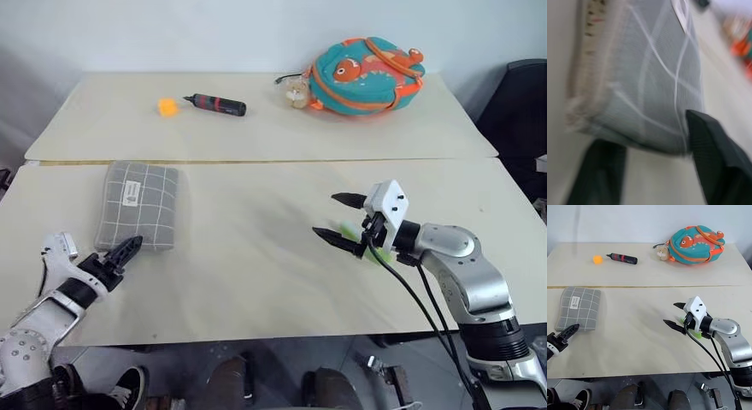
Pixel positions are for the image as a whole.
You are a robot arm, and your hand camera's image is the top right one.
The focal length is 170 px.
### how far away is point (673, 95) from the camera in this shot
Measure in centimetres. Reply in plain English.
The depth of point (673, 95) is 10.7 cm.

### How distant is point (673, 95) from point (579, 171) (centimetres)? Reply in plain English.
Point (579, 171) and point (673, 95) are 6.8 cm apart.

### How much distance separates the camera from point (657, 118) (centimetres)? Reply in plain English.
Point (657, 118) is at a depth of 8.5 cm.

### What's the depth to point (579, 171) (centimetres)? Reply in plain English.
The camera is separated from point (579, 171) by 6.1 cm.

